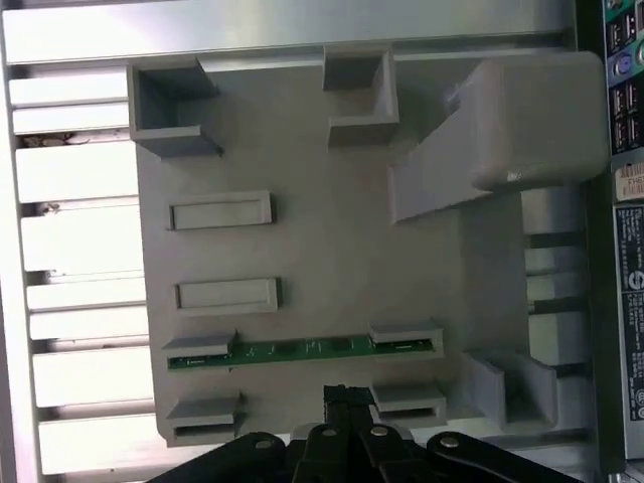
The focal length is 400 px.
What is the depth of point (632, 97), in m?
0.20
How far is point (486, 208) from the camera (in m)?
0.23
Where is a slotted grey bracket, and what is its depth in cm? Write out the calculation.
Location: (162, 86)
Edges: (172, 59), (177, 156)
Apparent size = √((177 − 172)² + (156 − 59)²) = 97 px
True size ≈ 4.9 cm
Distance = focal length × true size ÷ apparent size = 400 × 4.9 ÷ 97 = 20.2 cm
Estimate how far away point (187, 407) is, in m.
0.21
